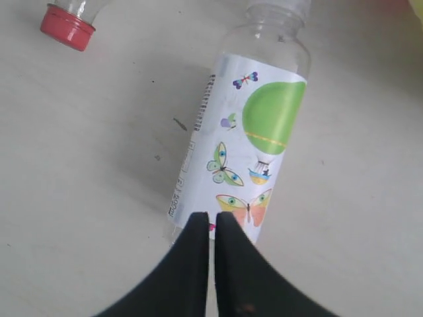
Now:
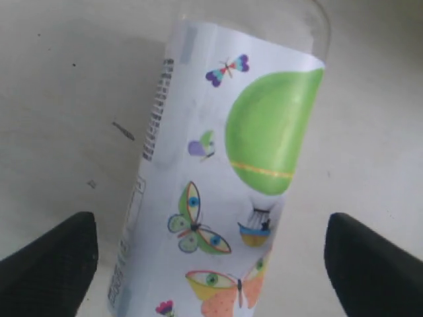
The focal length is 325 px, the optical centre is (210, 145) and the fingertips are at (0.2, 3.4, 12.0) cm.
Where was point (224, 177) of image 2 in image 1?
[241, 140]
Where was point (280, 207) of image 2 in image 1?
[276, 164]
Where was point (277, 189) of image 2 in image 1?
[274, 152]
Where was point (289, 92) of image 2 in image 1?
[282, 93]
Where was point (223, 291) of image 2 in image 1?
[238, 209]
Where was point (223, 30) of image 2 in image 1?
[244, 59]
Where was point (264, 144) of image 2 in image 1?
[266, 123]
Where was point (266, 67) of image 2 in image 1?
[268, 79]
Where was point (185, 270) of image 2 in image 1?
[216, 193]
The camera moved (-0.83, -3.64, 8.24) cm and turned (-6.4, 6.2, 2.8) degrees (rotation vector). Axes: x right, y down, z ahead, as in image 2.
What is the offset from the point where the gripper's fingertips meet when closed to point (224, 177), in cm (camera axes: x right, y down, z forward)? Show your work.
Same point in image 1: (241, 140)
Lens distortion: small
Without the rotation = (241, 140) rotated by (6.4, -6.2, -2.8) degrees = (205, 103)
Disparity in y = 103 - 177 = -74 px
Pixels from centre = 103 - 145 = -42 px
Depth = (focal length * move down - pixels from centre * move ahead) / disparity = (325 * (-3.64) - (-42) * 8.24) / (-74) = (-1183 - (-346.08)) / (-74) = -836.92 / (-74) = 11.3 cm
Right of the camera = (x - centre x) * depth / focal length = (224 - 210) * 11.3 / 325 = 0.5 cm
Down from the camera = (y - centre y) * depth / focal length = (177 - 145) * 11.3 / 325 = 1.1 cm
From the fingertips = (right, down, depth) - fingertips = (0.5, 1.1, 11.3) - (0.2, 3.4, 12.0) = (0.3, -2.3, -0.7) cm
Between the fingers? no
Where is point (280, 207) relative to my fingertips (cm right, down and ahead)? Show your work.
Same point in image 1: (276, 164)
Lens distortion: small
Without the rotation = (276, 164) rotated by (6.4, -6.2, -2.8) degrees = (240, 125)
Disparity in y = 125 - 207 = -82 px
Pixels from centre = 125 - 145 = -20 px
Depth = (focal length * move down - pixels from centre * move ahead) / disparity = (325 * (-3.64) - (-20) * 8.24) / (-82) = (-1183 - (-164.8)) / (-82) = -1018.2 / (-82) = 12.4 cm
Right of the camera = (x - centre x) * depth / focal length = (280 - 210) * 12.4 / 325 = 2.7 cm
Down from the camera = (y - centre y) * depth / focal length = (207 - 145) * 12.4 / 325 = 2.4 cm
From the fingertips = (right, down, depth) - fingertips = (2.7, 2.4, 12.4) - (0.2, 3.4, 12.0) = (2.5, -1.0, 0.4) cm
Between the fingers? maybe
